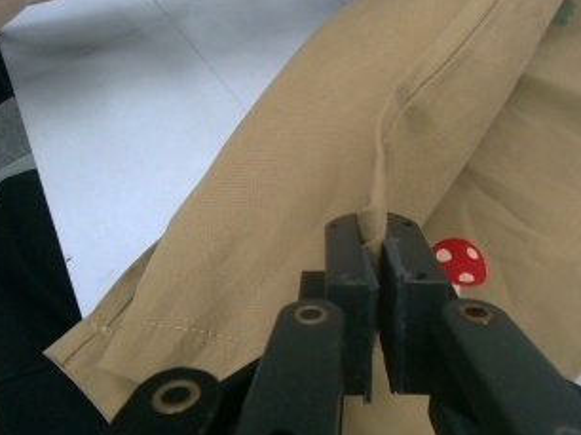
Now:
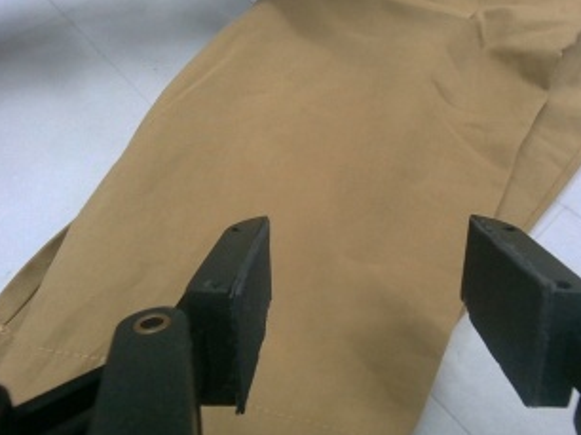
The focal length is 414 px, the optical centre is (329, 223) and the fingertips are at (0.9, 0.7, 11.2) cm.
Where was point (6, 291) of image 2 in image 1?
[109, 294]
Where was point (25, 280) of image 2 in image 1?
[127, 283]
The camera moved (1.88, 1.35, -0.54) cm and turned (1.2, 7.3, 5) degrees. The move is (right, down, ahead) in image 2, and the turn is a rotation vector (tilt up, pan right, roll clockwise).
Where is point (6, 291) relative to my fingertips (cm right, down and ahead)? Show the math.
In image 1: (109, 294)
Lens distortion: small
Without the rotation = (109, 294) rotated by (-1.2, -7.3, -5) degrees = (43, 332)
Parallax in y = 332 - 291 = 41 px
Pixels from centre = 332 - 223 = 109 px
Depth = (focal length × move down - pixels from centre × move ahead) / parallax = (414 × 1.35 - 109 × (-0.54)) / 41 = (558.9 - (-58.86)) / 41 = 617.76 / 41 = 15.1 cm
Right of the camera = (x - centre x) × depth / focal length = (6 - 329) × 15.1 / 414 = -11.8 cm
Down from the camera = (y - centre y) × depth / focal length = (291 - 223) × 15.1 / 414 = 2.5 cm
Offset = (right, down, depth) - fingertips = (-11.8, 2.5, 15.1) - (0.9, 0.7, 11.2) = (-12.7, 1.8, 3.9) cm
Between the fingers? no
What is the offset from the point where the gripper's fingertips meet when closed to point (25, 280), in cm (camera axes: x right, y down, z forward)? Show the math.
In image 1: (127, 283)
Lens distortion: small
Without the rotation = (127, 283) rotated by (-1.2, -7.3, -5) degrees = (63, 318)
Parallax in x = 63 - 25 = 38 px
Pixels from centre = 63 - 329 = -266 px
Depth = (focal length × move right - pixels from centre × move ahead) / parallax = (414 × 1.88 - (-266) × (-0.54)) / 38 = (778.32 - 143.64) / 38 = 634.68 / 38 = 16.7 cm
Right of the camera = (x - centre x) × depth / focal length = (25 - 329) × 16.7 / 414 = -12.3 cm
Down from the camera = (y - centre y) × depth / focal length = (280 - 223) × 16.7 / 414 = 2.3 cm
Offset = (right, down, depth) - fingertips = (-12.3, 2.3, 16.7) - (0.9, 0.7, 11.2) = (-13.2, 1.6, 5.5) cm
Between the fingers? no
